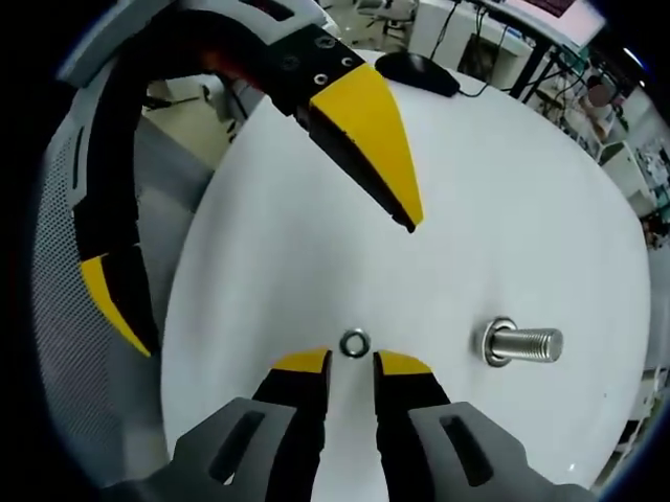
How far back from the lens is the small washer located at (352, 334), in inches?
The camera is separated from the small washer located at (352, 334) by 5.2 inches.

Would you mind estimating how wide the small washer located at (352, 334) is, in inches?
A gripper closing on the small washer located at (352, 334) needs an opening of about 0.7 inches.

